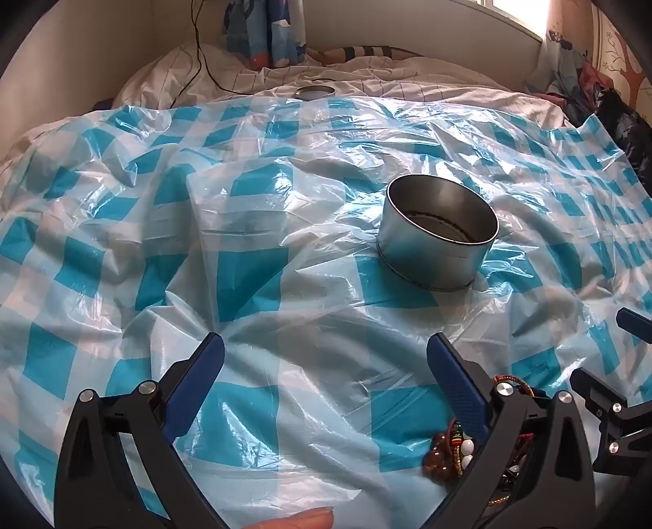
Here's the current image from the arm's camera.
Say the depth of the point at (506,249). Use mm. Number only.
198
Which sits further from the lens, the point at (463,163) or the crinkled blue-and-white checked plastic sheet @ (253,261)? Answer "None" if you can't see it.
point at (463,163)
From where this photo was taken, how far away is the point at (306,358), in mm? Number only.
150
